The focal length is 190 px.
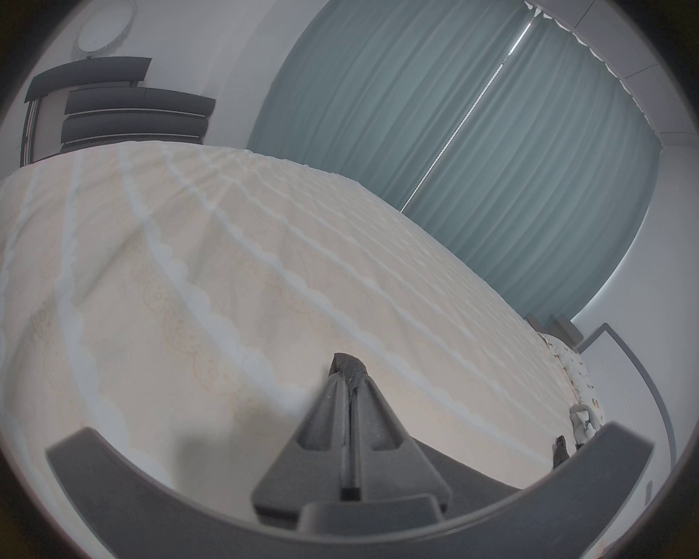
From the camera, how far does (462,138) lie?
0.96m

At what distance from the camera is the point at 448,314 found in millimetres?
281

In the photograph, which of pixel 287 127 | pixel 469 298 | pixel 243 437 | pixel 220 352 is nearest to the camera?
pixel 243 437

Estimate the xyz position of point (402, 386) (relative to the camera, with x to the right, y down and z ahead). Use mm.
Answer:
(42, 84, 134)

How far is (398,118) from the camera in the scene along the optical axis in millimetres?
1067

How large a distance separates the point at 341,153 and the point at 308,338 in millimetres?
1580

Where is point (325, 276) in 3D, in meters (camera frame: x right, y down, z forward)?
(-0.024, -0.004, 0.189)

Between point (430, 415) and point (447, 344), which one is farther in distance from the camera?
point (447, 344)

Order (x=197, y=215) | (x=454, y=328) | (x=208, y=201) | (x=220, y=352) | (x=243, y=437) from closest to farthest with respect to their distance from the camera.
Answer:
(x=243, y=437) → (x=220, y=352) → (x=197, y=215) → (x=208, y=201) → (x=454, y=328)

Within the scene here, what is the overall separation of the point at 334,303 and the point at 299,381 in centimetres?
7.7

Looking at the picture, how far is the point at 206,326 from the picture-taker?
9.2 cm

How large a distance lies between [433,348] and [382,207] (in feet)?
2.10

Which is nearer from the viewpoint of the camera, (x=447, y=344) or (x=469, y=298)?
(x=447, y=344)

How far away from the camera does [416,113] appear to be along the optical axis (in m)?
1.01

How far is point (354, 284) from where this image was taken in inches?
8.05

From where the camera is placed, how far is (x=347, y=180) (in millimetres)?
858

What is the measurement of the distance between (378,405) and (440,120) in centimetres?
157.2

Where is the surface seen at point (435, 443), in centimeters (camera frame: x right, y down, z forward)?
(6.4, 12.1, 10.4)

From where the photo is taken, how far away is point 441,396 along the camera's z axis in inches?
5.62

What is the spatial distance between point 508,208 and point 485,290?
2.681 ft

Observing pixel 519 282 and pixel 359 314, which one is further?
pixel 519 282

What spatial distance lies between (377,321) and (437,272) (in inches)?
12.39

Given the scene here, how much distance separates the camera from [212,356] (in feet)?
0.27
